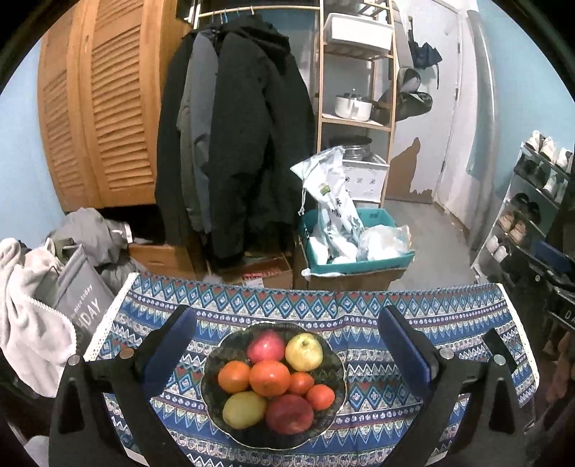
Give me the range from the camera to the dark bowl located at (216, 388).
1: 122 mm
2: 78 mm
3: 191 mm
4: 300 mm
4: 300 mm
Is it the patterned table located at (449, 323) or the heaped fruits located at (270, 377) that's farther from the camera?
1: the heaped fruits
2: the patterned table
2: the patterned table
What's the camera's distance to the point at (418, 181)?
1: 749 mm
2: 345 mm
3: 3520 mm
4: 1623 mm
4: 1623 mm
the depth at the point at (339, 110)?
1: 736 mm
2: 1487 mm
1: 736 mm
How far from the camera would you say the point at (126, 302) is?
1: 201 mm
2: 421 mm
2: 421 mm
